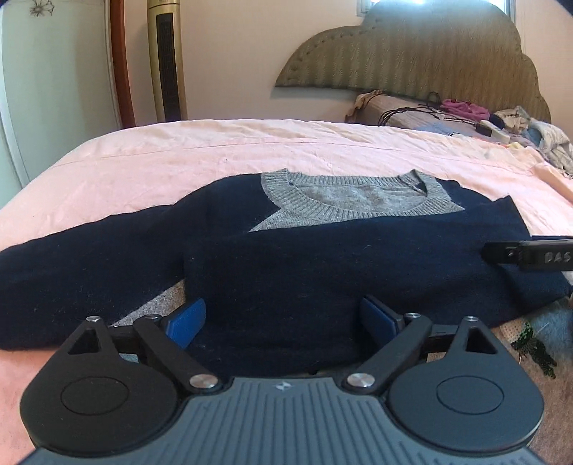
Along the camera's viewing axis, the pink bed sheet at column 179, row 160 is 0.32 m out.
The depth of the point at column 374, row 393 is 0.06 m.
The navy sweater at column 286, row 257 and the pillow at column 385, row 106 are 0.96 m apart.
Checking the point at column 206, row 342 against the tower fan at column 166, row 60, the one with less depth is the point at column 206, row 342.
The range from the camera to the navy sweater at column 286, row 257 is 0.15 m.
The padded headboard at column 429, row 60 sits 0.95 m from the camera.
